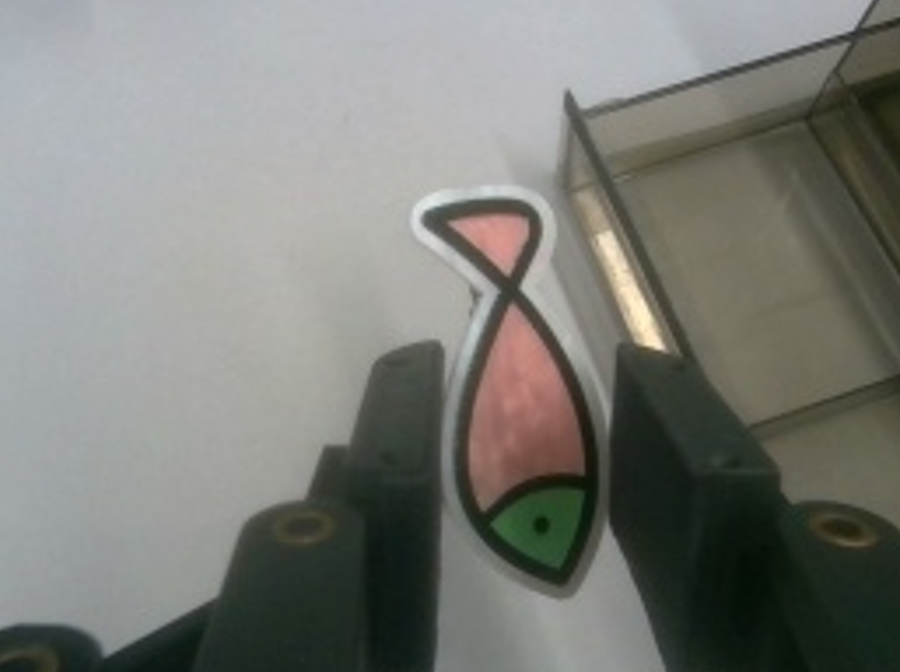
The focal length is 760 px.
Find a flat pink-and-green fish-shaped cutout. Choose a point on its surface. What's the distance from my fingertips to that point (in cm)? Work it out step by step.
Where the fingertips would meet: at (517, 397), depth ≈ 11.2 cm
Flat pink-and-green fish-shaped cutout: at (513, 393), depth ≈ 8.8 cm
Forward = object depth − fingertip depth = 8.8 − 11.2 = -2.4 cm
Right of the fingertips ≈ -0.2 cm
Down from the fingertips ≈ -0.2 cm
Straight-line distance = √(forward² + right² + down²) = √((-2.4)² + (-0.2)² + (-0.2)²) = 2.4 cm
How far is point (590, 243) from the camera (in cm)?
18.4
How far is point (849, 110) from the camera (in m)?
0.192
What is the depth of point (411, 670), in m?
0.075
